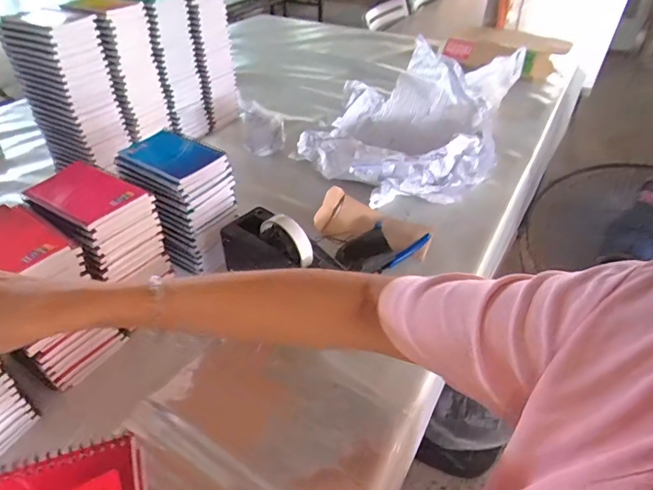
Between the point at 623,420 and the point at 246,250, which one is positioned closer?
the point at 623,420

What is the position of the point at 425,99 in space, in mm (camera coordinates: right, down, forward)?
(183, -268, 842)

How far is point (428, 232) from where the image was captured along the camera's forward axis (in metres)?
0.717

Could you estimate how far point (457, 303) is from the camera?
12.59 inches

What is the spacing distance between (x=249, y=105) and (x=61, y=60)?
0.308 meters

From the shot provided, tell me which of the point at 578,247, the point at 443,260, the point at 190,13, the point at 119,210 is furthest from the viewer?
the point at 578,247

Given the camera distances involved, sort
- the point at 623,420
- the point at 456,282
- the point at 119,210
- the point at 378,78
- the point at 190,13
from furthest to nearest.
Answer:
the point at 378,78 → the point at 190,13 → the point at 119,210 → the point at 456,282 → the point at 623,420

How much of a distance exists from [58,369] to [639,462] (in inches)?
20.85

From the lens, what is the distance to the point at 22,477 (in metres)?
0.288

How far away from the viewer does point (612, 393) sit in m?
0.237

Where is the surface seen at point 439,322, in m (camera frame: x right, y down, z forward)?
(0.079, 0.054, 0.319)

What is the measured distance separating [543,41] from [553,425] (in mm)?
1329

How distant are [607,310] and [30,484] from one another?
353 mm

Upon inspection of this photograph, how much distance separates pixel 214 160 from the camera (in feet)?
2.014

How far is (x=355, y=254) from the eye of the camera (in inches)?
26.32

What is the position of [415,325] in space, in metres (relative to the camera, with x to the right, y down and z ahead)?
(0.064, 0.058, 0.333)

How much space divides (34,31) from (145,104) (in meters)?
0.202

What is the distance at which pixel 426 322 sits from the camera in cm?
32.6

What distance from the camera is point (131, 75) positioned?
0.793 meters

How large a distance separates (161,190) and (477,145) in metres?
0.499

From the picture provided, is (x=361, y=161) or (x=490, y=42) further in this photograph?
(x=490, y=42)

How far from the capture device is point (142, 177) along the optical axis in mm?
603

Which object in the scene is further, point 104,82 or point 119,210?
point 104,82
